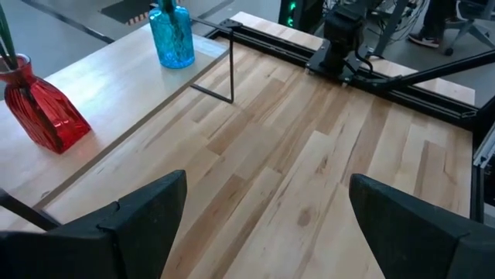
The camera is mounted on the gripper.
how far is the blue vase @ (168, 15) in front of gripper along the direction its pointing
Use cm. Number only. 32.9
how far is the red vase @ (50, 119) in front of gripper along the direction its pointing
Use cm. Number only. 18.6
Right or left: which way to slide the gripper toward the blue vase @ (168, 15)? left
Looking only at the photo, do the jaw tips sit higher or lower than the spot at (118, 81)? Lower.
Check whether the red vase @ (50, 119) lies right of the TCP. Nope.
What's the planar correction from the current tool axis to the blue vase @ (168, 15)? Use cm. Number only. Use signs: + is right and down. -13.5, -10.6
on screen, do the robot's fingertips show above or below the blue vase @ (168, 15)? Below.
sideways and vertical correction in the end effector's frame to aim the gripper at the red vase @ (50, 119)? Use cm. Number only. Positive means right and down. -24.5, 2.0
